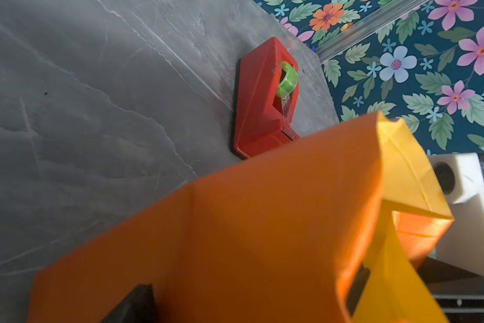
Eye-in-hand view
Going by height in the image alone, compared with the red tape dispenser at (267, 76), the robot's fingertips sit lower.
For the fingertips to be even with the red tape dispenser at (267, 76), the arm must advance 290 mm.
